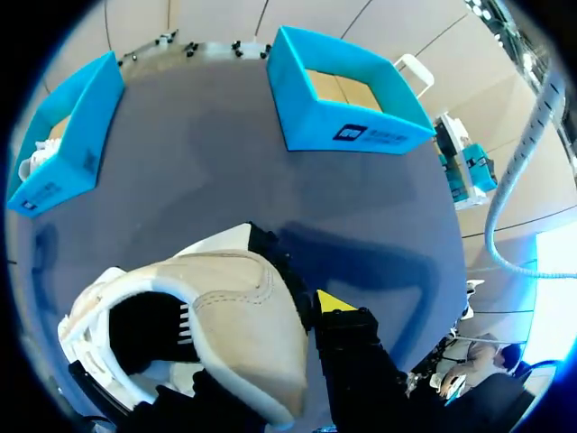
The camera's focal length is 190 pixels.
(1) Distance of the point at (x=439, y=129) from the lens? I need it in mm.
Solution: Roughly 1147mm.
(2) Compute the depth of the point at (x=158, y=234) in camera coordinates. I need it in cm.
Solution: Roughly 24.1cm.
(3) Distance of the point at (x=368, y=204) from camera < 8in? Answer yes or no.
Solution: No.
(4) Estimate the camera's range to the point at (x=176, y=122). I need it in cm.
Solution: Roughly 27.8cm.
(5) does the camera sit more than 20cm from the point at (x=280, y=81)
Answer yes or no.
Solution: Yes.
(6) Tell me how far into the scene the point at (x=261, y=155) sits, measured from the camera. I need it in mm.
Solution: Roughly 330mm.
